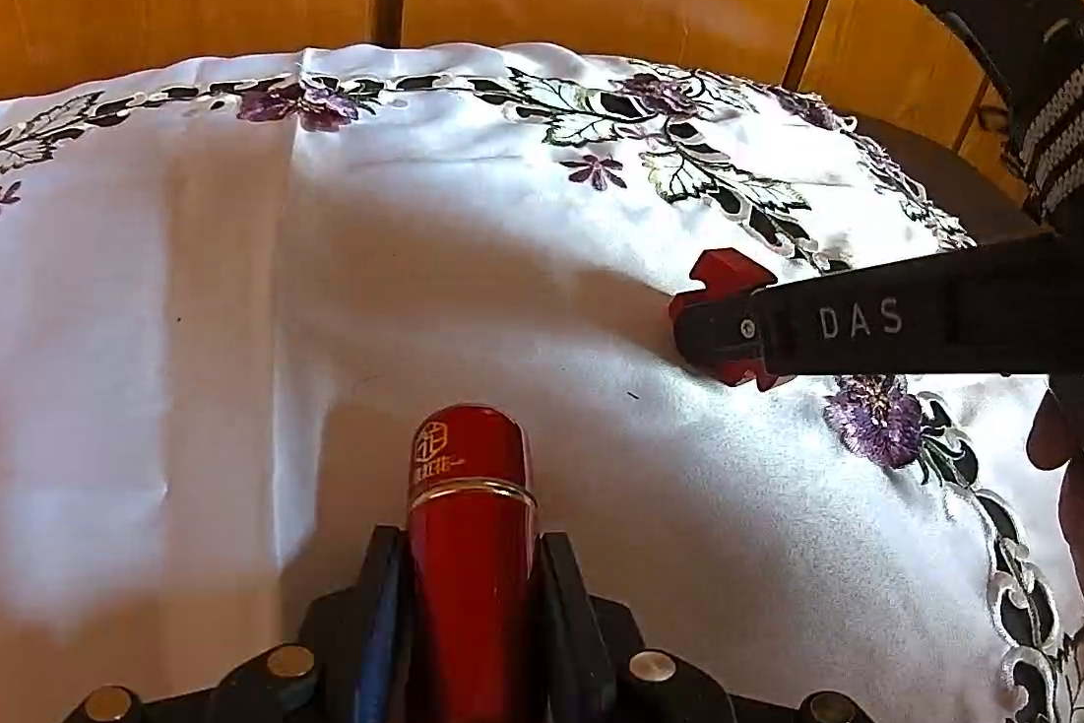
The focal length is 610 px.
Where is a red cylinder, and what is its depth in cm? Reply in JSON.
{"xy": [474, 690], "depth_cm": 8.8}
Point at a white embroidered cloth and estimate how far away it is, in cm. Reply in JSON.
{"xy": [162, 326], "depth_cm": 15.8}
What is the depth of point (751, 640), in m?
0.120
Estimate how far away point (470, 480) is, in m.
0.113
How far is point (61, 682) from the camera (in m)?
0.091
